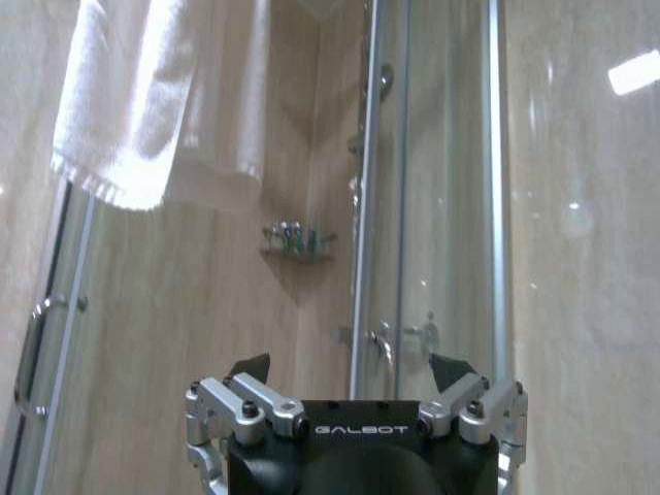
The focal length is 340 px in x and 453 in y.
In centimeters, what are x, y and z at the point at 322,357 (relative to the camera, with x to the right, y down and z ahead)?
(-4.0, 30.3, 130.3)

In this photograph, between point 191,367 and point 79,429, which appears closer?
point 79,429

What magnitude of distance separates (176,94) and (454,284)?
75.2cm

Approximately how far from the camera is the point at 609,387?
2.109ft

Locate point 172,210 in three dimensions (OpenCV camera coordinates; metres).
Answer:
(-0.560, -0.111, 1.173)

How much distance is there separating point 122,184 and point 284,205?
3.486 feet

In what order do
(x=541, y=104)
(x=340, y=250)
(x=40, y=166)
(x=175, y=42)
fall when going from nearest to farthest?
(x=175, y=42)
(x=541, y=104)
(x=40, y=166)
(x=340, y=250)

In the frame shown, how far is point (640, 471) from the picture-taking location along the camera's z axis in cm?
59.6

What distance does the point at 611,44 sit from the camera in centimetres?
72.5

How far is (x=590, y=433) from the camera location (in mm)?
653

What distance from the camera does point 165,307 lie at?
1136 mm

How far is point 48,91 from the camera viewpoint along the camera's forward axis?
3.233 ft

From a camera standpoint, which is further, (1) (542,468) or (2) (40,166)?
(2) (40,166)

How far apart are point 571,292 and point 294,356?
101.9cm

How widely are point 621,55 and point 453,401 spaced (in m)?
0.877

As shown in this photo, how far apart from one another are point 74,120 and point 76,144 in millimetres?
22

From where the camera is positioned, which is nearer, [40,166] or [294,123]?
[40,166]

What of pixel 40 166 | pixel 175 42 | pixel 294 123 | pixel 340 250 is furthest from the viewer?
pixel 294 123

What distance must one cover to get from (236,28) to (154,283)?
82.7 centimetres

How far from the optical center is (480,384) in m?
0.153

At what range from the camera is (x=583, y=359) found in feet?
2.227

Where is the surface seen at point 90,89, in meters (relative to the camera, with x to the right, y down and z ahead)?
(-0.290, -0.147, 0.400)

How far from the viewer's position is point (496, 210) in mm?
775
